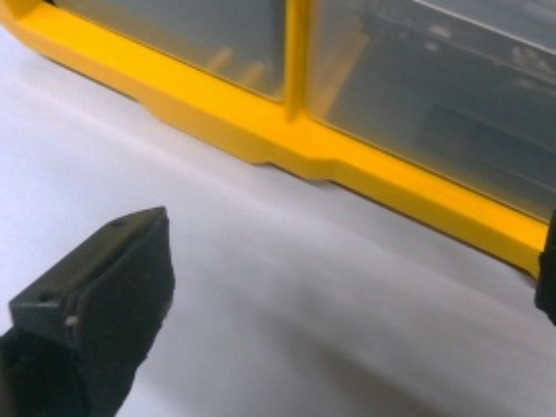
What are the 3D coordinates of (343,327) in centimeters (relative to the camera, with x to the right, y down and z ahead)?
(2.2, 4.0, 14.7)

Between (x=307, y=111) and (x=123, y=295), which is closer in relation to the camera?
(x=123, y=295)

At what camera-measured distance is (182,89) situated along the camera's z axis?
0.543 feet

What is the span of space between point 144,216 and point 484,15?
0.081 metres

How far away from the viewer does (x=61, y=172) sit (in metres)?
0.176

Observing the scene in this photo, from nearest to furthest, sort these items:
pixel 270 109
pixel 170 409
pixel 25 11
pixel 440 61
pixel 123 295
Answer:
pixel 123 295, pixel 440 61, pixel 170 409, pixel 270 109, pixel 25 11

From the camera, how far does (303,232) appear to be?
0.163m

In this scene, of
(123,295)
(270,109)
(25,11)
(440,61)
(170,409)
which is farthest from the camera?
(25,11)

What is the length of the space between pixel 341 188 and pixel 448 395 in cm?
8.2

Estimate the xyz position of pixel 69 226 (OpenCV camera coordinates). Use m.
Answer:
(-0.076, 0.007, 0.165)

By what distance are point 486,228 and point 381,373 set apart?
0.059m

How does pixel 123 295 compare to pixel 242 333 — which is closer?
pixel 123 295

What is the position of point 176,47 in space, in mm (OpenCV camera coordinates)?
(-37, -59, 164)

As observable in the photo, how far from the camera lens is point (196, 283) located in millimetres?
155

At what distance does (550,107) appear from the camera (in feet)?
0.334

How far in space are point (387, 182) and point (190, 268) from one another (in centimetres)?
7.5

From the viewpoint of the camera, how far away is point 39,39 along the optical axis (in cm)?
18.3

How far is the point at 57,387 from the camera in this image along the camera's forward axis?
0.216ft

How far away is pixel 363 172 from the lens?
0.150 metres

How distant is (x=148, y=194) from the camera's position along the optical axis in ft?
0.563

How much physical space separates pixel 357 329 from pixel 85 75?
0.159m

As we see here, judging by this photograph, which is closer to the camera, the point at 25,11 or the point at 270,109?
the point at 270,109

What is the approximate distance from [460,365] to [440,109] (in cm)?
8.3
